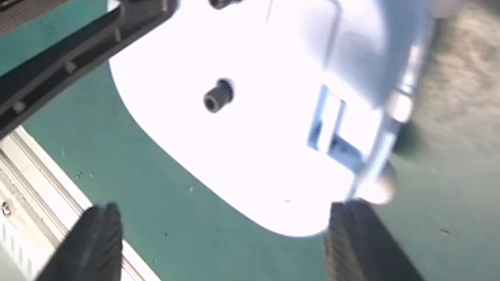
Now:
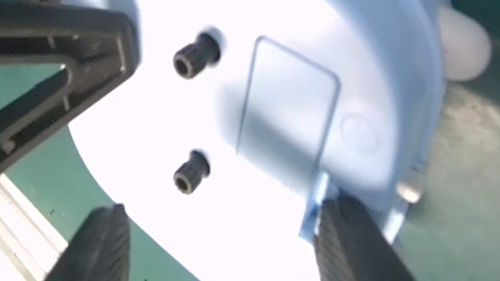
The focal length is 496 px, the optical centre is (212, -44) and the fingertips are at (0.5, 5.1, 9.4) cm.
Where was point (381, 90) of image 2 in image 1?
[375, 18]
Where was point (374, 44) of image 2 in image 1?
out of view
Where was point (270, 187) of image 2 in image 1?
[283, 102]
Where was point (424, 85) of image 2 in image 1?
[411, 20]
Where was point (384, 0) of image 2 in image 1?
out of view
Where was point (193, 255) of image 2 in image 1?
[214, 170]
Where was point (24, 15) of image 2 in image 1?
out of view
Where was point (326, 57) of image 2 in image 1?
out of view
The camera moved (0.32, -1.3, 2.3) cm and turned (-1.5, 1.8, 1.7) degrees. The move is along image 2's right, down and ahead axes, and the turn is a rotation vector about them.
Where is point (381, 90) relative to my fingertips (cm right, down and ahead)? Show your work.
In image 1: (375, 18)
Lens distortion: small
With the camera's turn undone = (375, 18) rotated by (1.5, -1.8, -1.7) degrees = (359, 0)
Parallax in y = 0 - 90 = -90 px
Pixels from centre = 0 - (-44) = 44 px
Depth = (focal length * move down - pixels from centre * move ahead) / parallax = (496 * (-1.3) - 44 * 2.3) / (-90) = (-644.8 - 101.2) / (-90) = -746 / (-90) = 8.3 cm
Right of the camera = (x - centre x) * depth / focal length = (381 - 212) * 8.3 / 496 = 2.8 cm
Down from the camera = (y - centre y) * depth / focal length = (90 - (-44)) * 8.3 / 496 = 2.2 cm
Offset = (right, down, depth) - fingertips = (2.8, 2.2, 8.3) - (0.5, 5.1, 9.4) = (2.3, -2.9, -1.1) cm
Is that point where the fingertips would close? no
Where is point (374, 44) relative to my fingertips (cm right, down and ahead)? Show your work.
In image 1: out of view, so can't triangulate
Depth ≈ 8.1 cm
Right of the camera = (x - centre x) * depth / focal length = (374 - 212) * 8.1 / 496 = 2.6 cm
Down from the camera = (y - centre y) * depth / focal length = (44 - (-44)) * 8.1 / 496 = 1.4 cm
Offset = (right, down, depth) - fingertips = (2.6, 1.4, 8.1) - (0.5, 5.1, 9.4) = (2.1, -3.7, -1.3) cm
Is that point where the fingertips would close? no
